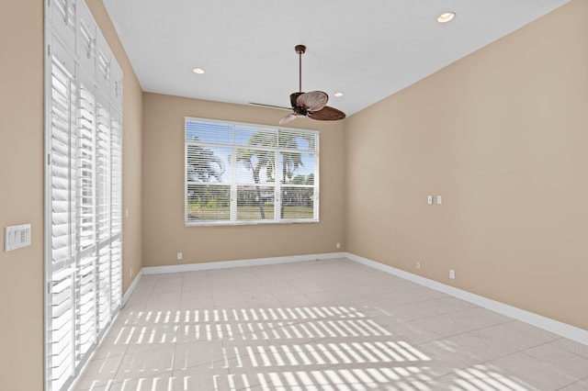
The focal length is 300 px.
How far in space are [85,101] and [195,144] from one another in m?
3.11

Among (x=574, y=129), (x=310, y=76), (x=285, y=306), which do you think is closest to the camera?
(x=574, y=129)

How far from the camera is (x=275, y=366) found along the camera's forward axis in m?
2.28

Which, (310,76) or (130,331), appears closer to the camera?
(130,331)

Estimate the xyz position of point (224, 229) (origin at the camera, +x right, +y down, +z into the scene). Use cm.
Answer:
(-128, 64, 550)

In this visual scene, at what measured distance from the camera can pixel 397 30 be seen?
3.22 meters

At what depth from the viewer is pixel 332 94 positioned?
511cm

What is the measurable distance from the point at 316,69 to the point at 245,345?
138 inches

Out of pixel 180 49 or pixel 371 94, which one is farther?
pixel 371 94

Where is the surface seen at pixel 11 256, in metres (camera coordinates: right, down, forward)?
(-1.30, 0.28, 1.38)

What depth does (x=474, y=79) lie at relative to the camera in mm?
3682

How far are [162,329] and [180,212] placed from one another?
8.61ft

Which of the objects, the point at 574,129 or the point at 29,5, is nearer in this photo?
the point at 29,5

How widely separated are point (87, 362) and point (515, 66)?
4896 mm

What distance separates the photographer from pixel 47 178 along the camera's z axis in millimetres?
1649

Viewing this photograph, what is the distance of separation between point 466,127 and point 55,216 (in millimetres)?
4248

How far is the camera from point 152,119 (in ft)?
16.6

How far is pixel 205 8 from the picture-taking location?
9.42ft

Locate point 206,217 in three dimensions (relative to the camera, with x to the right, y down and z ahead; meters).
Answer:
(-1.59, 0.41, 5.41)

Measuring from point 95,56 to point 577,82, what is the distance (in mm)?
4257

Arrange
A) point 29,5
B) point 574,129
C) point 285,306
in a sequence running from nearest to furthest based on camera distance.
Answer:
1. point 29,5
2. point 574,129
3. point 285,306

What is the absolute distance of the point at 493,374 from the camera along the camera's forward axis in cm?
218

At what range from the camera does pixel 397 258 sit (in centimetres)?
499
